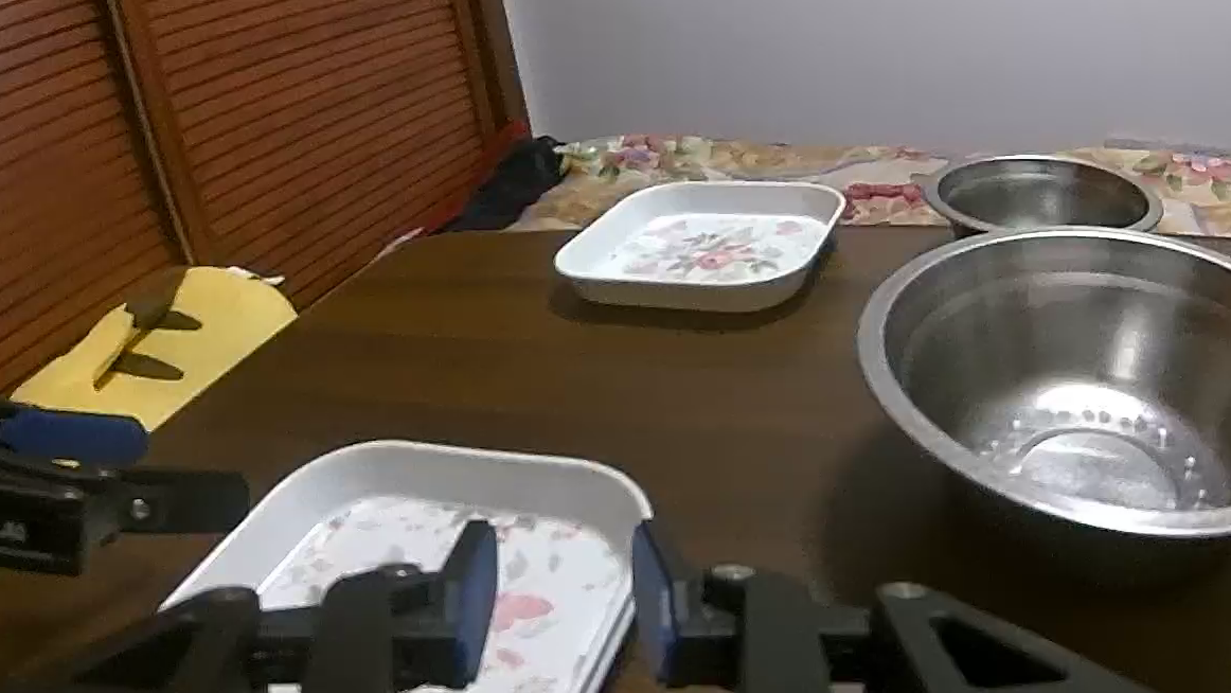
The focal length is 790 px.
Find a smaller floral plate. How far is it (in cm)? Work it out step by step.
Location: (702, 244)
Edge pixels: (564, 246), (822, 246)
Span in the image = 822 − 564 = 258 px
Physical span ≈ 14.9 cm
Depth = focal length × physical span / span in the image = 790 × 14.9 / 258 = 45.6 cm
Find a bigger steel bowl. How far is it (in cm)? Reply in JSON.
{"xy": [1126, 388], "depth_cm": 24.8}
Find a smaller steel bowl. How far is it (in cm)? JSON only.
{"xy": [997, 192], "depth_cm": 39.1}
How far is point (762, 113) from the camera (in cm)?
219.3
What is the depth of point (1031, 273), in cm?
26.5
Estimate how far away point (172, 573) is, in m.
0.287
